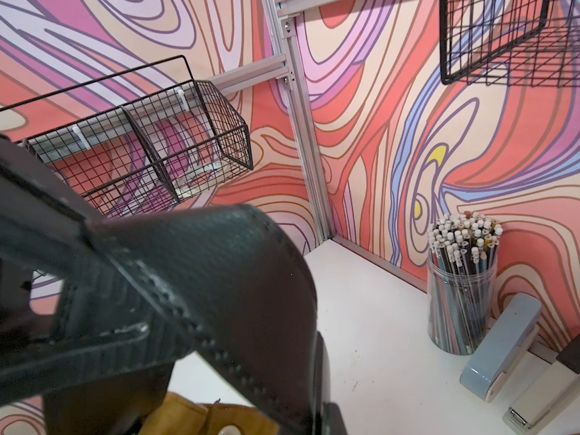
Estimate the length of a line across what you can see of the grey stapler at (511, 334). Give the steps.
Real size ≈ 15.2 cm
Opposite edges: (472, 391), (537, 299)
Apparent size = √((537 − 472)² + (391 − 299)²) = 113 px
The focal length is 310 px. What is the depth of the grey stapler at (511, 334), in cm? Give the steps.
Depth = focal length × real size ÷ apparent size = 310 × 15.2 ÷ 113 = 41.7 cm
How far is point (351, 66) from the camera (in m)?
0.51
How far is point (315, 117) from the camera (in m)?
0.65
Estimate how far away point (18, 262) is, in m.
0.07
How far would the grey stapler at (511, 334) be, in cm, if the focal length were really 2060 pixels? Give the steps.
Depth = focal length × real size ÷ apparent size = 2060 × 15.2 ÷ 113 = 277.1 cm
